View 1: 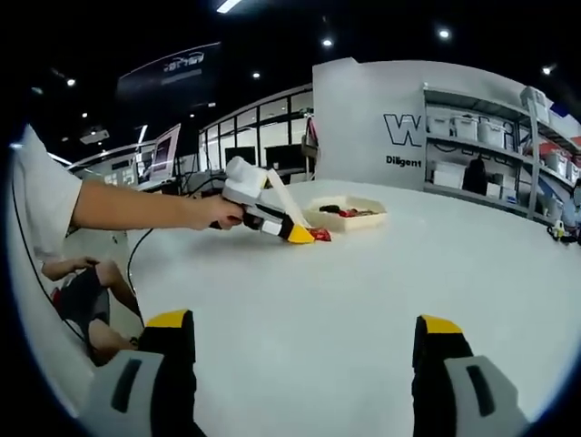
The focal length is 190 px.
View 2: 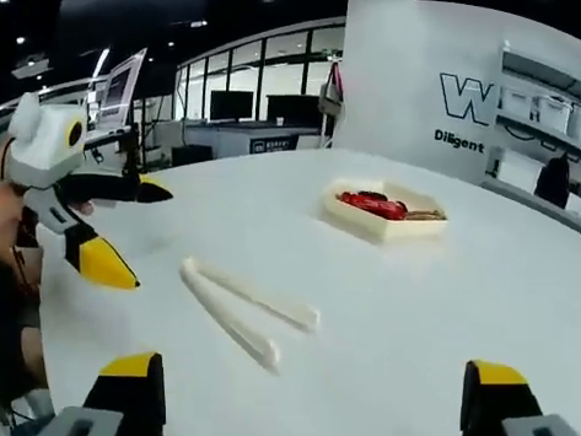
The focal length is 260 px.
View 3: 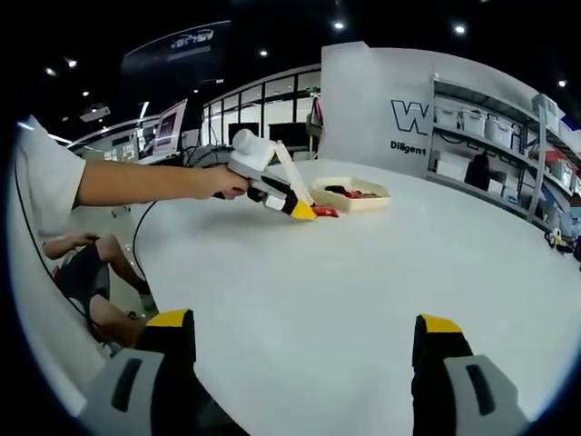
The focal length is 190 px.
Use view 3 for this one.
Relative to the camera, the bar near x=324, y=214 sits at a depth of 38.5 cm.
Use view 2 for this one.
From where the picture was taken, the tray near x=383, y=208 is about 36.1 cm away.
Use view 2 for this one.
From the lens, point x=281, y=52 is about 353.4 cm away.
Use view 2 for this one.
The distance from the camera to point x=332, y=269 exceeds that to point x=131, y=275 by 11.4 cm.
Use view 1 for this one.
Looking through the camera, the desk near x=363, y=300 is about 20.3 cm away.
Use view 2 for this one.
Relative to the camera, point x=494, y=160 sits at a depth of 176.8 cm.
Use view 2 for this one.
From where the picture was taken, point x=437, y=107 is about 216.0 cm away.
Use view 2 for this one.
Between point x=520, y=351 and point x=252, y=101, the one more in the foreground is point x=520, y=351.
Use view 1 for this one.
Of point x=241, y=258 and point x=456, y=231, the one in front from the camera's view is point x=241, y=258.
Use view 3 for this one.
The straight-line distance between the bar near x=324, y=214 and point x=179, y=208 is 36.4 cm.
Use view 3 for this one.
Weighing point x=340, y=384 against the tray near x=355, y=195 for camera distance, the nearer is point x=340, y=384.
